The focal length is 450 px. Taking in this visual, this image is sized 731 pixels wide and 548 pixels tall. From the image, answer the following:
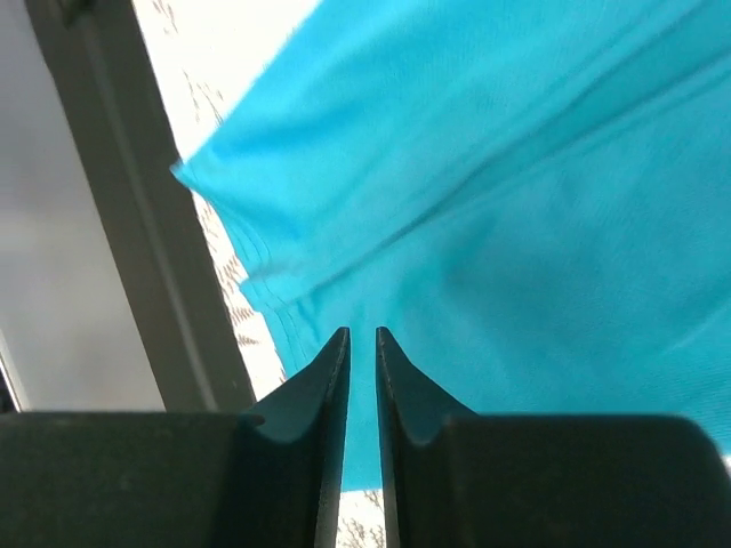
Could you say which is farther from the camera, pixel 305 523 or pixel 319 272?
pixel 319 272

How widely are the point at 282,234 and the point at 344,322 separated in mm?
55

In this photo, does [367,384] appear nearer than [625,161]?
No

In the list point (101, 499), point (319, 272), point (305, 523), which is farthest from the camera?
point (319, 272)

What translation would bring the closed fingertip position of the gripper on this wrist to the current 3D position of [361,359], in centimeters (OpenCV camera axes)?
(-0.1, 2.1, 7.8)

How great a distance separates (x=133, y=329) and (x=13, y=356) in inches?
13.75

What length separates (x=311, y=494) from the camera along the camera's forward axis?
61mm

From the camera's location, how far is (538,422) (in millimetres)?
34

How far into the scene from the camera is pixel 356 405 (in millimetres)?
236

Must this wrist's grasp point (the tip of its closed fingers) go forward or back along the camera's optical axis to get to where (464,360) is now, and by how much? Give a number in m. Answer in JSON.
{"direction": "forward", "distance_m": 0.043}

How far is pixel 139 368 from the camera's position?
1.240 ft

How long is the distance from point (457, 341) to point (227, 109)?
0.170m

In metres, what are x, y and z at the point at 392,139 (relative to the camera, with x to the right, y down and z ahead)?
(0.011, -0.057, 0.184)

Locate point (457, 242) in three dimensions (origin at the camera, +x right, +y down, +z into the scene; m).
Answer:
(0.036, -0.014, 0.179)

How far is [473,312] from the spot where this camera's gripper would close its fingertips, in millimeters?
56

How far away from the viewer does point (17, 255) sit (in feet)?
1.556

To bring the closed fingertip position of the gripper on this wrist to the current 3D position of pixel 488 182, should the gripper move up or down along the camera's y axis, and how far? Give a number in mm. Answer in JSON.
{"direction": "up", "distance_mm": 54}

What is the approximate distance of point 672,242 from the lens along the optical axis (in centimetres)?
13.6

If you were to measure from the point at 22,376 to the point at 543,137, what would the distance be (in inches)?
27.06

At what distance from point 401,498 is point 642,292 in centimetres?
12.3

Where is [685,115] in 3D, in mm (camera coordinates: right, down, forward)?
(90, -46, 125)

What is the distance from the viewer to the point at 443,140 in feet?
0.553

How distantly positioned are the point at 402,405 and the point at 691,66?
0.123 metres

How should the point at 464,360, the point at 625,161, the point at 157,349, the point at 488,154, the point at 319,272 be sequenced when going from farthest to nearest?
the point at 157,349, the point at 319,272, the point at 464,360, the point at 488,154, the point at 625,161

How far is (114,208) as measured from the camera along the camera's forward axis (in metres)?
0.333

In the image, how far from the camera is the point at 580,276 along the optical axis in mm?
154

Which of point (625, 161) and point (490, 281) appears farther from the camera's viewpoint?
point (490, 281)
